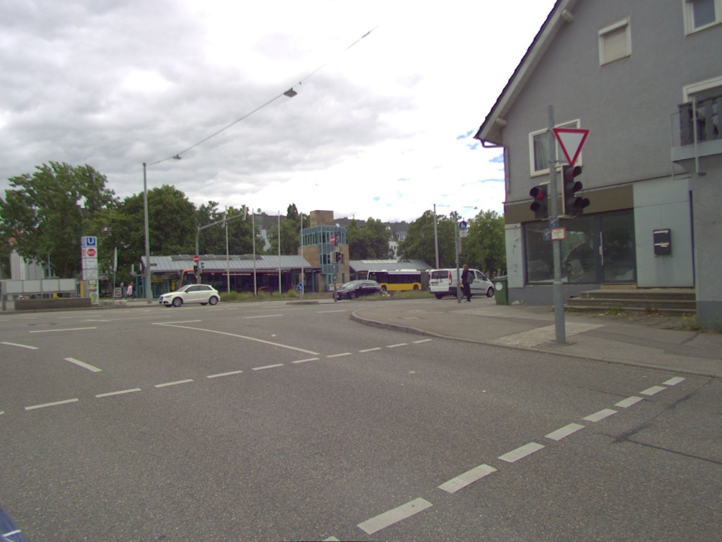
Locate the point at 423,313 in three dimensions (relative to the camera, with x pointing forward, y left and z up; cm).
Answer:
(1263, -170, -115)

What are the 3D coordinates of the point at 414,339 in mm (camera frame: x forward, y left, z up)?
(8757, -1013, -1293)

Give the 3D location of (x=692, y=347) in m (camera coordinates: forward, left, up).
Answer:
(7.33, -5.12, -1.15)

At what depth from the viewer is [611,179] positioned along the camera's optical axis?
14.0 meters

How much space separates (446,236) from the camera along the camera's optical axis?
74.9 metres

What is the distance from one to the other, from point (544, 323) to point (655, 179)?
6246 mm

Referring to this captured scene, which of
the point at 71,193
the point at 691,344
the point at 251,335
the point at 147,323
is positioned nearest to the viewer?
the point at 691,344

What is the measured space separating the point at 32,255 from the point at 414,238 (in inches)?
2408

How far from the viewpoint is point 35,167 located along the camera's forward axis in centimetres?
6674

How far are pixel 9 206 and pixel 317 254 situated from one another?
153 ft

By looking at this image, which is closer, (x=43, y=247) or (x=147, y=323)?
(x=147, y=323)

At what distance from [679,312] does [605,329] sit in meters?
3.51

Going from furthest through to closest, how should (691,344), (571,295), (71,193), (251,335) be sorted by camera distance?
(71,193)
(571,295)
(251,335)
(691,344)

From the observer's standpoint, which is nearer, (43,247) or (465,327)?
(465,327)

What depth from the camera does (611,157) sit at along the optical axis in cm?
1400

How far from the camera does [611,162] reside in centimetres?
1400

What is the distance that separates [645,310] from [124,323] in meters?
13.9

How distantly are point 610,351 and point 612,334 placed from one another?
1447 millimetres

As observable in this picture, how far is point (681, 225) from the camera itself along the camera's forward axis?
41.7 feet

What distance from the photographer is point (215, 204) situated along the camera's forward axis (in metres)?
70.3

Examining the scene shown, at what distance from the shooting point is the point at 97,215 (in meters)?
62.4

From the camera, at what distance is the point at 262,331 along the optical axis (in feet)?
33.0

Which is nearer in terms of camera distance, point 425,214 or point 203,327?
point 203,327
